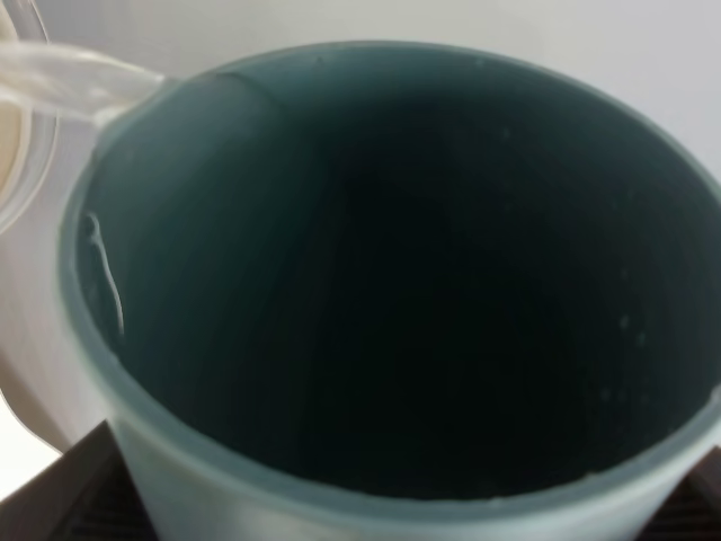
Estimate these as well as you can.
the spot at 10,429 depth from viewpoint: 10.2 in
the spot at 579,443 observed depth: 4.7 in
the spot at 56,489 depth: 3.3 in
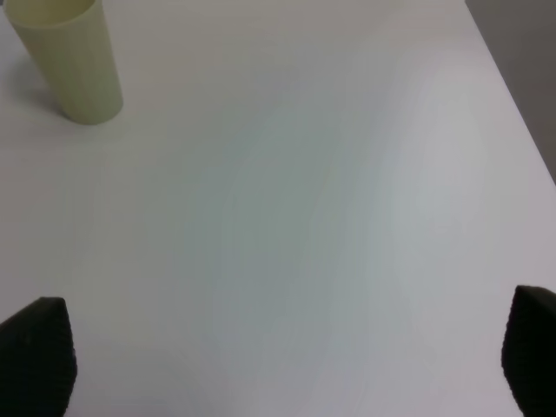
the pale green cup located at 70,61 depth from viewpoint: 14.0 in
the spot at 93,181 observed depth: 15.4 in
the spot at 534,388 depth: 4.4 in
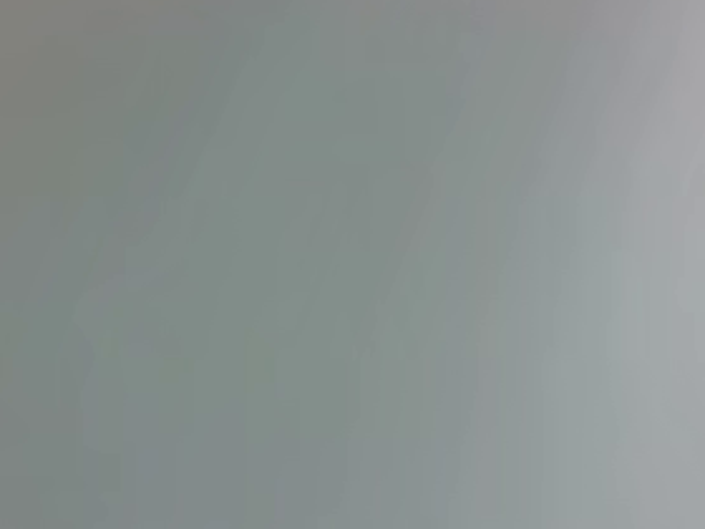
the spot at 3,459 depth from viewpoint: 13.9 in
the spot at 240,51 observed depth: 17.6 in
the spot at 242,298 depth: 15.4 in
